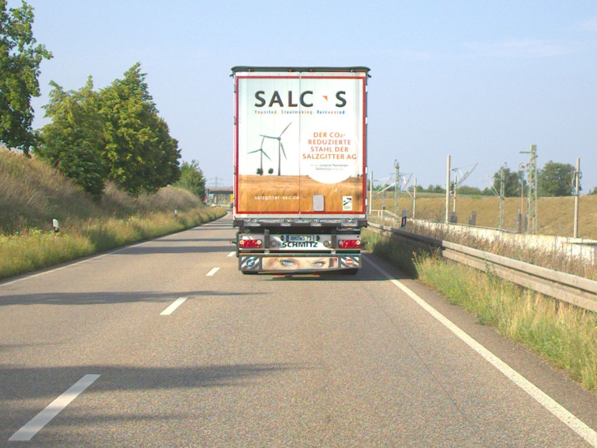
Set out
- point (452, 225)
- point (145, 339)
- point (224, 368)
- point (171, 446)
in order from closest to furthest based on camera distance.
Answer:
point (171, 446) < point (224, 368) < point (145, 339) < point (452, 225)

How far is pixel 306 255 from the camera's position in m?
37.7

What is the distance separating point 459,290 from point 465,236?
6757mm

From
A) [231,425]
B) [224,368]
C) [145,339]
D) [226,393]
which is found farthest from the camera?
[145,339]

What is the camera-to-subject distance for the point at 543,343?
57.0 ft

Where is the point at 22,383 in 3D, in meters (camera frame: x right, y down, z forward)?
(-2.34, 1.34, 14.43)

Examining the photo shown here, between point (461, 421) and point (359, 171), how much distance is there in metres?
19.5

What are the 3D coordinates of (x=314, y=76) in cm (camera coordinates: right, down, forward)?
(29, -268, 3113)

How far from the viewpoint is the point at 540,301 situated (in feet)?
68.0

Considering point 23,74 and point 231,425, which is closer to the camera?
point 231,425

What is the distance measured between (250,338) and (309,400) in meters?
5.97

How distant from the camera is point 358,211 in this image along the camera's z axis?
31.2 m

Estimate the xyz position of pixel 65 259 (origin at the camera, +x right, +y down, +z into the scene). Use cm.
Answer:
(-547, 83, 3987)

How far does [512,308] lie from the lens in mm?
20448

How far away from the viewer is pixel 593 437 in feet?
36.7

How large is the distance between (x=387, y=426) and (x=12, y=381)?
418cm

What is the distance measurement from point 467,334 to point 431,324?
1.62 metres

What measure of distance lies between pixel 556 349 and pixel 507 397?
3294mm

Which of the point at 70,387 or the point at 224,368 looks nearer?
the point at 70,387

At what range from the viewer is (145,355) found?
16.9 meters

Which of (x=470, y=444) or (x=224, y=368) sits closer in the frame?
(x=470, y=444)

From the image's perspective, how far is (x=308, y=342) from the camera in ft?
60.7

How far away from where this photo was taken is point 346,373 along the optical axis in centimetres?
1540
